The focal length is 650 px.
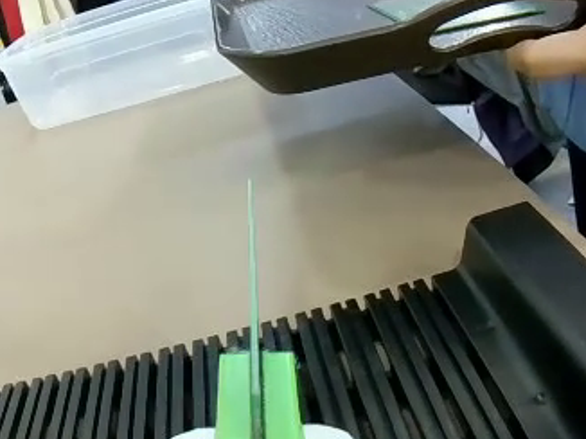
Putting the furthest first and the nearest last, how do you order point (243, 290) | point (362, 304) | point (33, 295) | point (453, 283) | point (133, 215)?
point (133, 215)
point (33, 295)
point (243, 290)
point (362, 304)
point (453, 283)

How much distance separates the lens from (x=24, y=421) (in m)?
0.253

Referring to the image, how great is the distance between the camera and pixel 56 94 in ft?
2.329

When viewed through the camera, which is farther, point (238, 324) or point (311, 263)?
point (311, 263)

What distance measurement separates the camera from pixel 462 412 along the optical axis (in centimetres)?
21.5

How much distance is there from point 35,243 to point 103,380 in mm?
225

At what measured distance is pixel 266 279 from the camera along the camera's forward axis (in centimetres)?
35.0

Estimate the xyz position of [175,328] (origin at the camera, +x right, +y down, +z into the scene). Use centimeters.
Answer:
(-6.0, 5.6, 32.7)

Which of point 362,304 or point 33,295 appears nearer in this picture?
point 362,304

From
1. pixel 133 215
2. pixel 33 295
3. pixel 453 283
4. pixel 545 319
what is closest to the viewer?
pixel 545 319

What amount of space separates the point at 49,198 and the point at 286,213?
24.3cm

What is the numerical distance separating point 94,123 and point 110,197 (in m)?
0.245

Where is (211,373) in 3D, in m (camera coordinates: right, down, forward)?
(-0.033, 0.063, 0.260)

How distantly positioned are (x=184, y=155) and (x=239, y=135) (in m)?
0.052

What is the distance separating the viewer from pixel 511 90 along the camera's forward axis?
185.8 centimetres

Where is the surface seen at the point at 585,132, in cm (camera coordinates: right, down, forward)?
(22.6, -6.6, 46.2)

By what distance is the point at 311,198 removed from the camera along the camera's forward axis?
0.427 metres

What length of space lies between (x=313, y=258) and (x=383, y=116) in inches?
8.27

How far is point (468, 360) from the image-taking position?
238 millimetres

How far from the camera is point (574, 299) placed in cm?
21.2

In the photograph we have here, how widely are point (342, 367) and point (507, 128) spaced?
1888 mm

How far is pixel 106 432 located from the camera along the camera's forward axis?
0.786 ft

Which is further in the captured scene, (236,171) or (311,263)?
(236,171)
